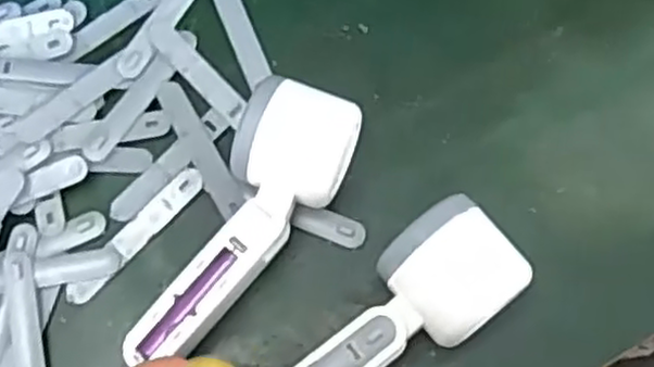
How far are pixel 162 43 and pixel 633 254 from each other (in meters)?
0.285

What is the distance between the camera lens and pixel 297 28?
467mm

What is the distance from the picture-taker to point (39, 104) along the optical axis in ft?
1.441

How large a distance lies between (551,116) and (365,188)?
0.113 m

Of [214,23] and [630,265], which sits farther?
[214,23]

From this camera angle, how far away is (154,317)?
38.3cm

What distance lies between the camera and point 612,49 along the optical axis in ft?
1.496

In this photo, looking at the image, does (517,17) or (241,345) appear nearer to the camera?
(241,345)

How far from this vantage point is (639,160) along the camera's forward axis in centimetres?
43.5

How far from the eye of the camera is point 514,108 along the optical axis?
45.0 cm

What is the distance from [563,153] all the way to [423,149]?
3.03 inches

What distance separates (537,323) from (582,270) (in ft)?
0.119

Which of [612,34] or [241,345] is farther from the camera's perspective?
[612,34]

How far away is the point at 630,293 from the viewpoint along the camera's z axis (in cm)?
41.1

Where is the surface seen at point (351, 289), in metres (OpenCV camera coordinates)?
(0.013, 0.057, 0.424)

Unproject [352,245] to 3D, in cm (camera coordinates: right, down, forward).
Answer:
(1.4, 3.4, 42.6)

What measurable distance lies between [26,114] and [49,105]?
13 mm

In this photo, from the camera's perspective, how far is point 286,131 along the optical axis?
0.407m

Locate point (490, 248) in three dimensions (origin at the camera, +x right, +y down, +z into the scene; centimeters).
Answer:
(7.9, 3.1, 38.3)

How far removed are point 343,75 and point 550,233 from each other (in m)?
0.144

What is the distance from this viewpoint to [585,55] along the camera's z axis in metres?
0.457
